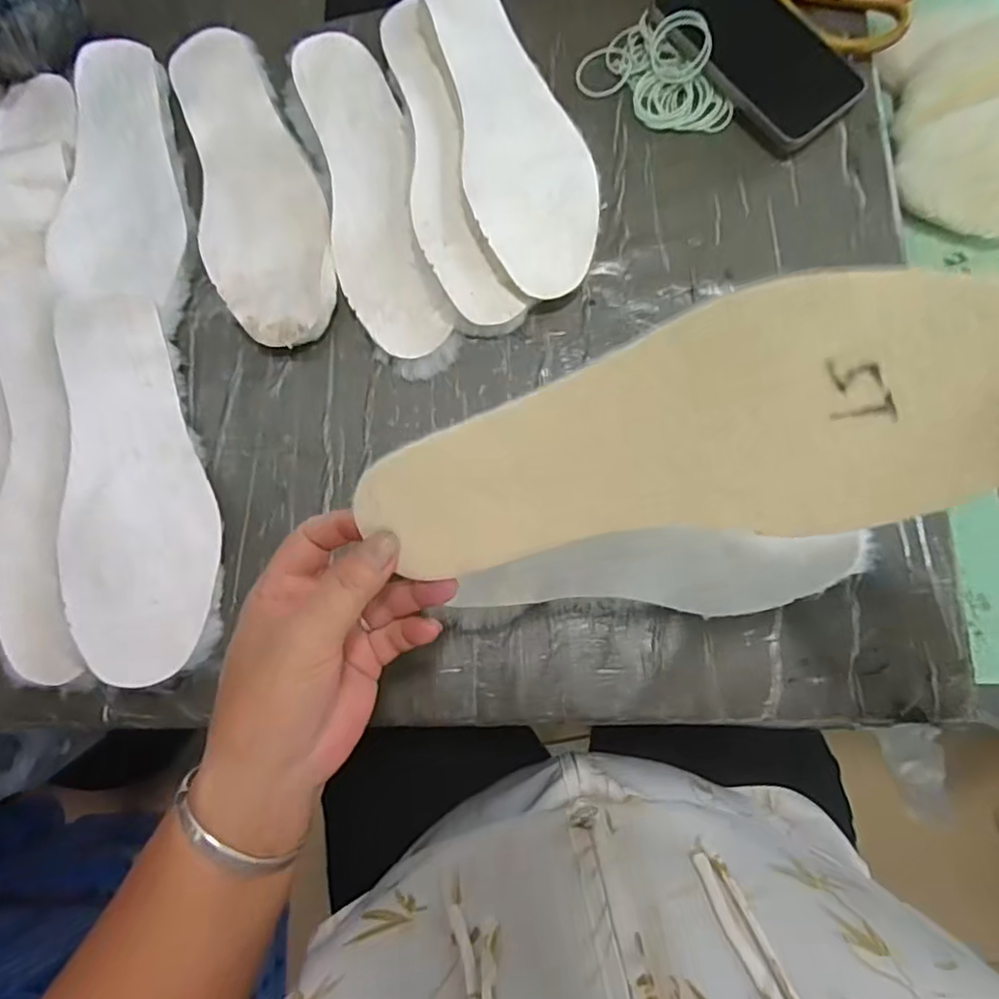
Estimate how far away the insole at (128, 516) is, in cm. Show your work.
Edge pixels: (133, 297), (138, 687)
Real size ≈ 25.1 cm
Size in the image = √((138 − 133)² + (687 − 297)²) = 390 px
Focal length ≈ 620 px
Depth = focal length × real size / size in the image = 620 × 25.1 / 390 = 39.9 cm
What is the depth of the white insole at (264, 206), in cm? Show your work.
Edge pixels: (229, 29), (284, 347)
Real size ≈ 23.6 cm
Size in the image = √((284 − 229)² + (347 − 29)²) = 323 px
Depth = focal length × real size / size in the image = 620 × 23.6 / 323 = 45.3 cm
